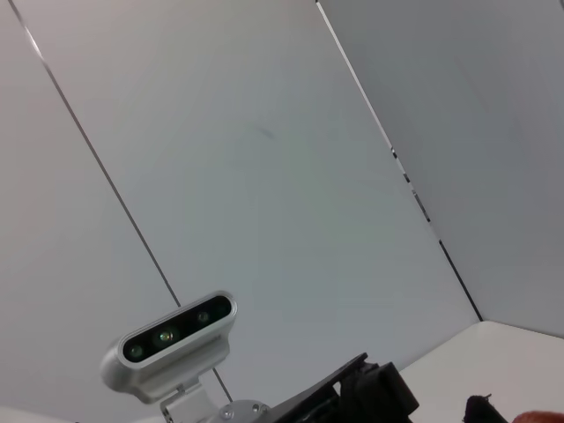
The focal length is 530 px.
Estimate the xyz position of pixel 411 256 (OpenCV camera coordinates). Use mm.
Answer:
(204, 73, 880)

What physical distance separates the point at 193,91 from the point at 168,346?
1.794 ft

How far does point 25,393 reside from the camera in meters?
0.754

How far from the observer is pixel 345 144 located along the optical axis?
34.02 inches

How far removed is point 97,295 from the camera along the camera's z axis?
0.778 metres

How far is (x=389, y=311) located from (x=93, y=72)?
0.585 meters

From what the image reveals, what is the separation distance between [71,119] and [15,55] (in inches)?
4.61

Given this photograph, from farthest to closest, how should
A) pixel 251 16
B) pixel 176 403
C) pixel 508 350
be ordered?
pixel 251 16, pixel 508 350, pixel 176 403

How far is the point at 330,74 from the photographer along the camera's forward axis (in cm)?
86.3

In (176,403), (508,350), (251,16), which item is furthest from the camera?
(251,16)

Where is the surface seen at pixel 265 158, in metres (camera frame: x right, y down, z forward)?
(-0.035, -0.086, 0.837)

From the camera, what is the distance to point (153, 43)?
0.809 meters

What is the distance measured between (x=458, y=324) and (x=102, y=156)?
0.624m

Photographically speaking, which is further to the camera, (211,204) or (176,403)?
(211,204)

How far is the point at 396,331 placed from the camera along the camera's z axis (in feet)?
2.850

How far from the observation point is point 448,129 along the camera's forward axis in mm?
714

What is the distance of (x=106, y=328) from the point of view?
779 millimetres

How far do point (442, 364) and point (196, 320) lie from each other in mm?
543

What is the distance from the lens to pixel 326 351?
2.773ft

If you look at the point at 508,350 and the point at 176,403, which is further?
the point at 508,350

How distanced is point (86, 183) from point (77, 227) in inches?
2.57

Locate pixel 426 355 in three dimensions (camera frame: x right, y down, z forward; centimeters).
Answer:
(22.1, 22.8, 85.5)
